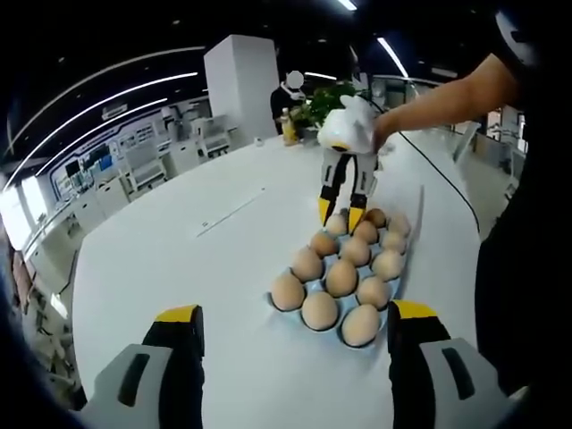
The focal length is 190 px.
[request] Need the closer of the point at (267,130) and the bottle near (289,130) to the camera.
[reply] The bottle near (289,130), it seems.
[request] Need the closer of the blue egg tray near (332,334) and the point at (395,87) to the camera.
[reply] The blue egg tray near (332,334), it seems.
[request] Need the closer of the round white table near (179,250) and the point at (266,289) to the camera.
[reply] The point at (266,289), it seems.
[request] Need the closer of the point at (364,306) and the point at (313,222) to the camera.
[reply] The point at (364,306), it seems.
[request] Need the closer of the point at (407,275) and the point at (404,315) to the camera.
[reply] The point at (404,315), it seems.
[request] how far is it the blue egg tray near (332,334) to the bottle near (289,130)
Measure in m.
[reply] 0.956 m or so.
